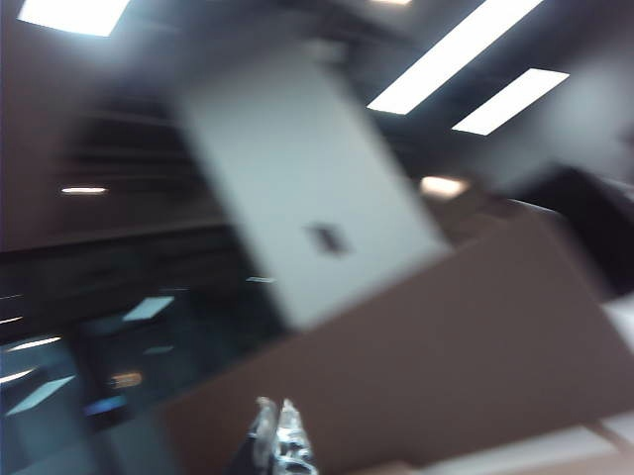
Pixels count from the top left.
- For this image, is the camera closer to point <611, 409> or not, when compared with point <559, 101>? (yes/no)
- yes
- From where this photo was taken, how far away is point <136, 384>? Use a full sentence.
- The z-distance from the camera to point <136, 384> is 3.81m.
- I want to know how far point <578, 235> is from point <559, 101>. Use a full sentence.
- The Euclidean distance from point <578, 235> to point <559, 101> measures 2.94m.
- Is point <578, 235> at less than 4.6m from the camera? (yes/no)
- yes
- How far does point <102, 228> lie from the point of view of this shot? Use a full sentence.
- In this image, the depth of point <102, 228> is roughly 4.13m.
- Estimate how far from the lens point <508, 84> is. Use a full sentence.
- Point <508, 84> appears at a camera distance of 4.95m.
